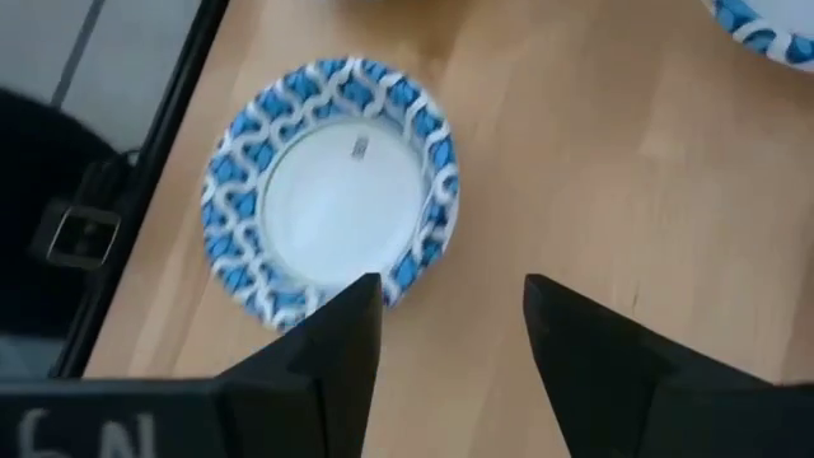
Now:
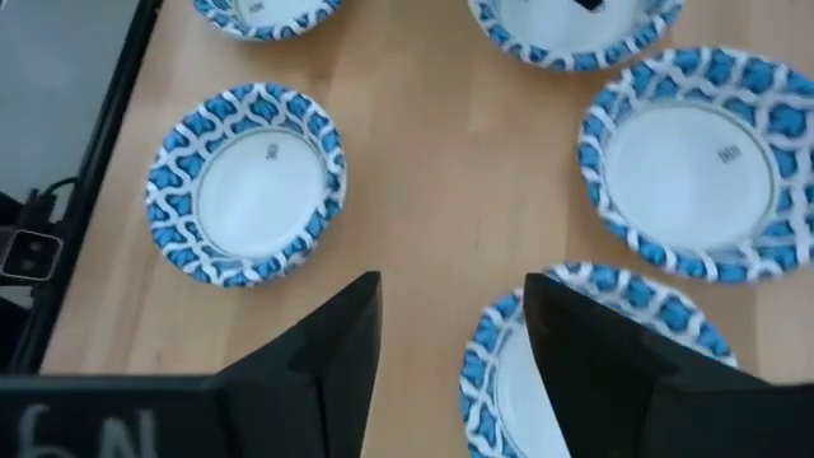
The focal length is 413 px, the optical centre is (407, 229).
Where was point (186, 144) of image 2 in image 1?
[256, 128]
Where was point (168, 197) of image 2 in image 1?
[229, 194]
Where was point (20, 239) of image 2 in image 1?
[72, 222]
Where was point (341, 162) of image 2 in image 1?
[453, 186]
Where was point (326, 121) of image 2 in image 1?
[438, 124]
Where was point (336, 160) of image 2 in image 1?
[446, 184]
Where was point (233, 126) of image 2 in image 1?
[315, 110]
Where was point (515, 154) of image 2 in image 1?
[716, 200]
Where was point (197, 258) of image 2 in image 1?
[252, 283]
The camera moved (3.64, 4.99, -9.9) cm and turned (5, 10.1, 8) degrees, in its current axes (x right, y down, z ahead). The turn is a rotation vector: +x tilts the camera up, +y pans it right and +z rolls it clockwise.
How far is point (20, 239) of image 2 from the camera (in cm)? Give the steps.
Match in image 1: (72, 222)
Lens distortion: small
Without the rotation = (72, 222) rotated by (-5, -10.1, -8) degrees = (-68, 322)
Parallax in x = -68 - 20 = -88 px
Pixels from centre = -68 - 407 = -475 px
Depth = (focal length * move right - pixels from centre * move ahead) / parallax = (413 * 3.64 - (-475) * (-9.9)) / (-88) = (1503.32 - 4702.5) / (-88) = -3199.18 / (-88) = 36.4 cm
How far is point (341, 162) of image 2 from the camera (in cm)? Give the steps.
Match in image 1: (453, 186)
Lens distortion: small
Without the rotation = (453, 186) rotated by (-5, -10.1, -8) degrees = (376, 221)
Parallax in y = 221 - 162 = 59 px
Pixels from centre = 221 - 229 = -8 px
Depth = (focal length * move down - pixels from centre * move ahead) / parallax = (413 * 4.99 - (-8) * (-9.9)) / 59 = (2060.87 - 79.2) / 59 = 1981.67 / 59 = 33.6 cm
